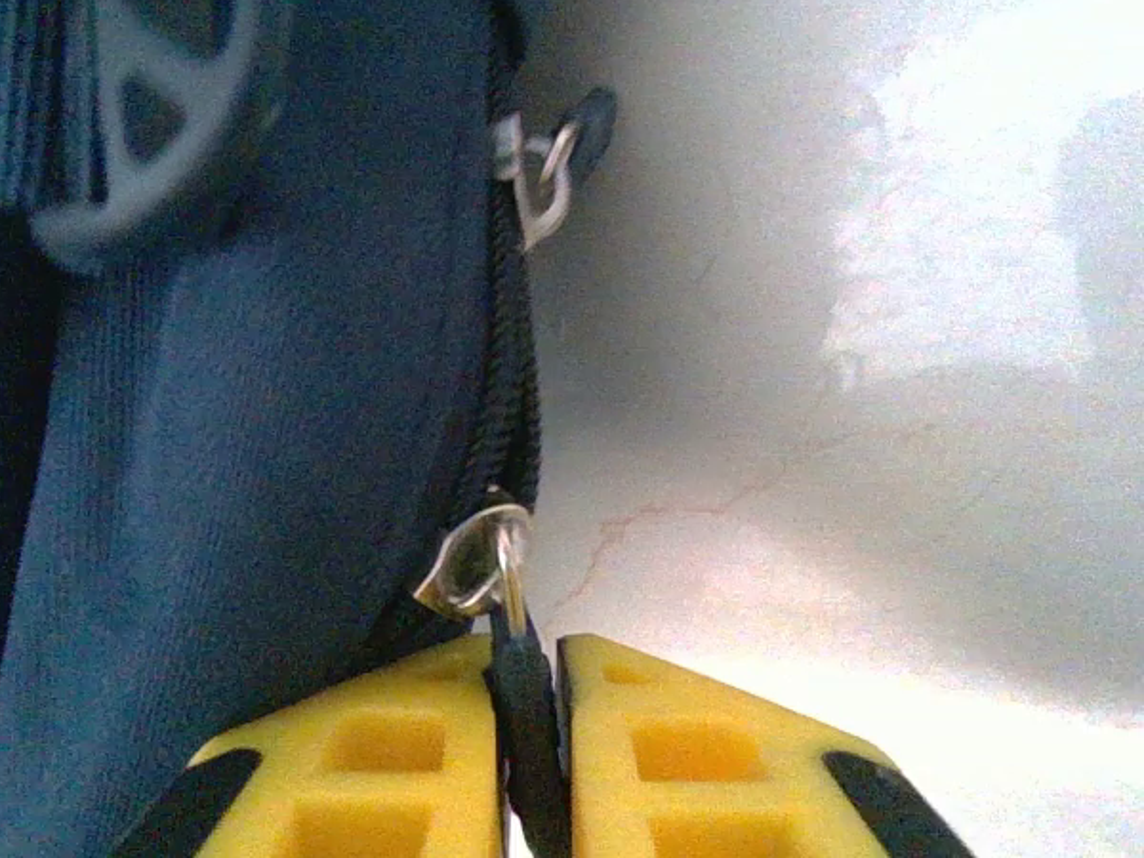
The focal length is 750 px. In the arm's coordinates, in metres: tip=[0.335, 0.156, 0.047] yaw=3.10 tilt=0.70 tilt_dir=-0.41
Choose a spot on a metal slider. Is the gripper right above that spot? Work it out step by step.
Metal slider: at (477, 565)
Where the gripper would land: (671, 573)
Offset right in the image ≈ -0.001 m
Offset up in the image ≈ 0.018 m
Image right, in the arm's axes = (cos(yaw), sin(yaw)) = (cos(3.10), sin(3.10)) = (-0.999, 0.042)
Image up, in the arm's axes = (-sin(yaw), cos(yaw)) = (-0.042, -0.999)
Move = offset right * image right + offset up * image up = -0.001 * (-0.999, 0.042) + 0.018 * (-0.042, -0.999) = (0.000, -0.018) m
Target = tip + move = (0.335, 0.156) + (0.000, -0.018) = (0.335, 0.138) m
Length of the move = sqrt(0.000^2 + (-0.018)^2) = 0.018 m
Lined up (within 0.02 m)? 0.018 < 0.02, so yes
